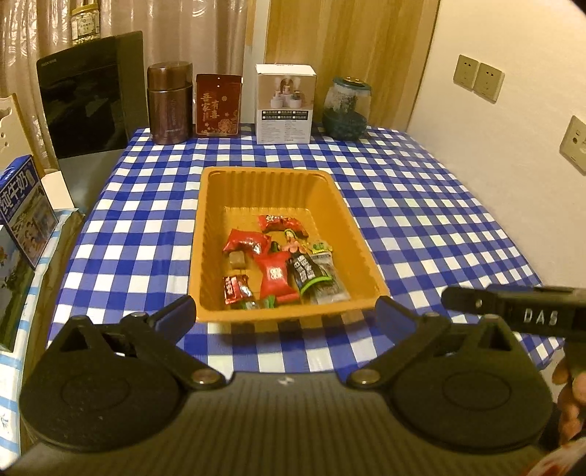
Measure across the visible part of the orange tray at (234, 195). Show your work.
Real size ≈ 21.6 cm
Edges: (193, 244), (365, 244)
Size in the image = 365 − 193 = 172 px
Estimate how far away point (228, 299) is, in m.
0.32
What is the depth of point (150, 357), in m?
0.07
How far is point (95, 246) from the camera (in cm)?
35.5
